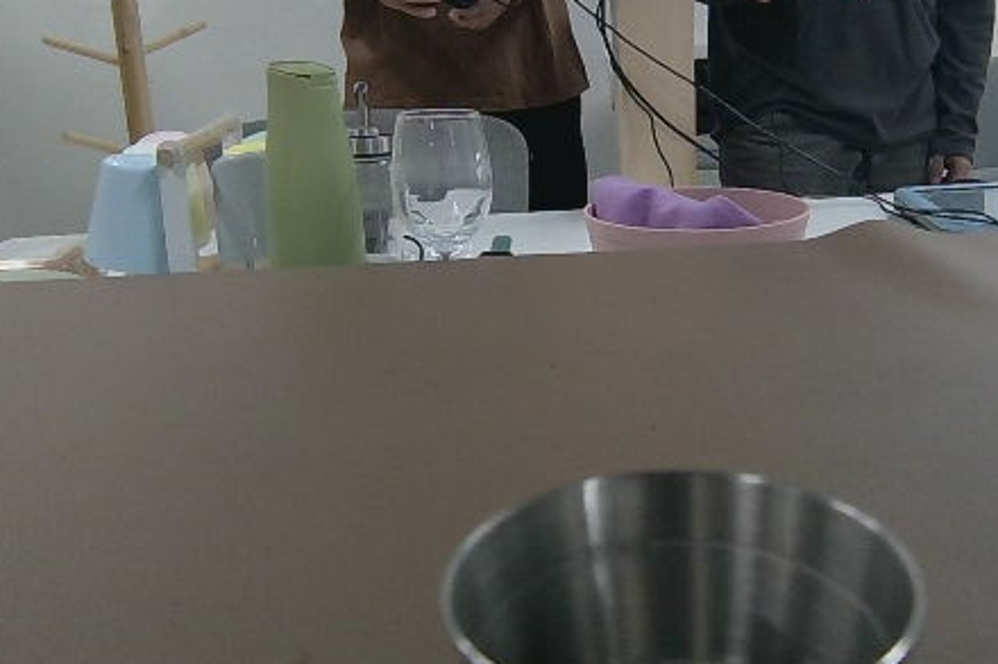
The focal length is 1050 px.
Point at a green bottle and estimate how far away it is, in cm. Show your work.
Pixel: (314, 216)
Edge pixels: (266, 165), (352, 162)
Span in the image = √((352 − 266)² + (165 − 162)²) = 86 px
Real span ≈ 5.9 cm
Distance = focal length × real span ÷ span in the image = 1050 × 5.9 ÷ 86 = 72.0 cm
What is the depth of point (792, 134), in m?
1.69
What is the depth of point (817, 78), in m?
1.67
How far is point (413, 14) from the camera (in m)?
1.58
